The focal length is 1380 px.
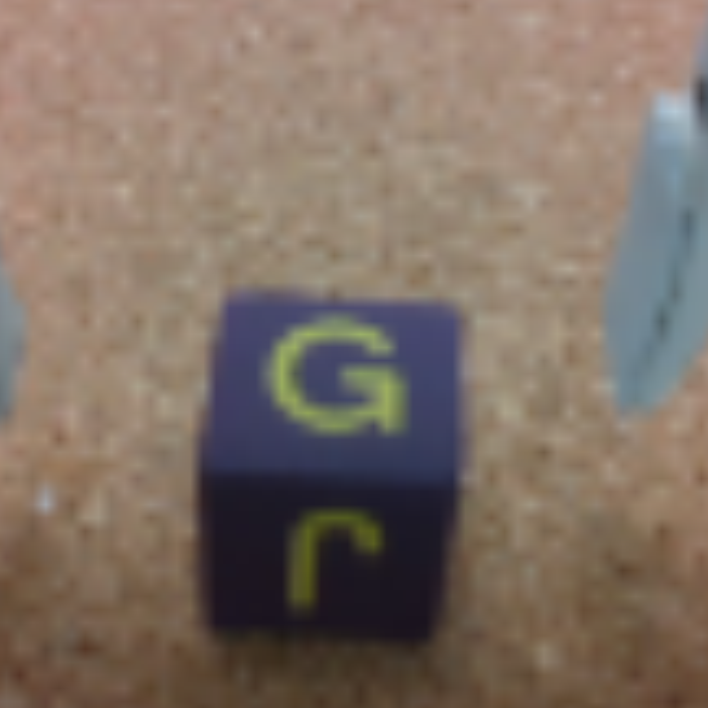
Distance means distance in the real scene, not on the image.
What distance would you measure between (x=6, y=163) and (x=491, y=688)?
0.468 feet

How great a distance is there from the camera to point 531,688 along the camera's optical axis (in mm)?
194

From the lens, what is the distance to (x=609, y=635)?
201 millimetres

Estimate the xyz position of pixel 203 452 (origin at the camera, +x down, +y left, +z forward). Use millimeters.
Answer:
(13, 19, 176)

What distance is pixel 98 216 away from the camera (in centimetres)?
26.0

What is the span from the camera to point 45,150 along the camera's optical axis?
0.273m

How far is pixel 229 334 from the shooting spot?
18.9 centimetres

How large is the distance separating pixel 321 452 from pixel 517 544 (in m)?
0.050

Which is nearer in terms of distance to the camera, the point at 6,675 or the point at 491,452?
the point at 6,675

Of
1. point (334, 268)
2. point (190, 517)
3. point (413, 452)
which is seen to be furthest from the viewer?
point (334, 268)

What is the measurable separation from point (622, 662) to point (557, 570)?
0.017 meters

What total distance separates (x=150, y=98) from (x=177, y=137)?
0.015 metres

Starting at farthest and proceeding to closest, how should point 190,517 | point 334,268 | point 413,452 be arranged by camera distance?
point 334,268 → point 190,517 → point 413,452

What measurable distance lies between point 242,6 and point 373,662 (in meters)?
0.173

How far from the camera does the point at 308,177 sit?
0.272 metres

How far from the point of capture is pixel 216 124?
0.926 ft

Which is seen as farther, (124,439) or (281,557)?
(124,439)

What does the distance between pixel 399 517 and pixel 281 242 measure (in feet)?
0.306

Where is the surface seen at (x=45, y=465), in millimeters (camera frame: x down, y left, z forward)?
(18, 48, 217)

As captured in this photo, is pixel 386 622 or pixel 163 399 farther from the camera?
pixel 163 399

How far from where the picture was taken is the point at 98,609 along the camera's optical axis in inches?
7.85

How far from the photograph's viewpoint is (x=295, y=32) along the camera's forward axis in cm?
30.8

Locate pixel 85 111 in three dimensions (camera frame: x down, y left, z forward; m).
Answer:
(-0.050, 0.055, 0.283)
